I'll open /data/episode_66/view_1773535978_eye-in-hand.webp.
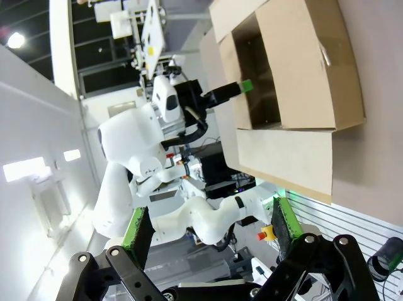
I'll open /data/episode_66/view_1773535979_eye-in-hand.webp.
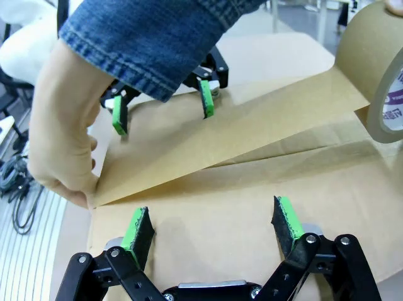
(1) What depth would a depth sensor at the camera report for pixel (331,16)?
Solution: 10.4 feet
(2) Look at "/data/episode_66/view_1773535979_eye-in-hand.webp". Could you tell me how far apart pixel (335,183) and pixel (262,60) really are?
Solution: 1.5 feet
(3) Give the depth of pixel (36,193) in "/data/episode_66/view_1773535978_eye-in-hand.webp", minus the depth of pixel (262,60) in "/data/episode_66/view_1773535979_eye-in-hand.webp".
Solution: 4.5 feet
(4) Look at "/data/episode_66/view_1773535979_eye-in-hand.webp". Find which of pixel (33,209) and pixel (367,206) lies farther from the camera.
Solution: Pixel (33,209)
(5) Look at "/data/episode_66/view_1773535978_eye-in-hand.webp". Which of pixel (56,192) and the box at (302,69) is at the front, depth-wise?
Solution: The box at (302,69)
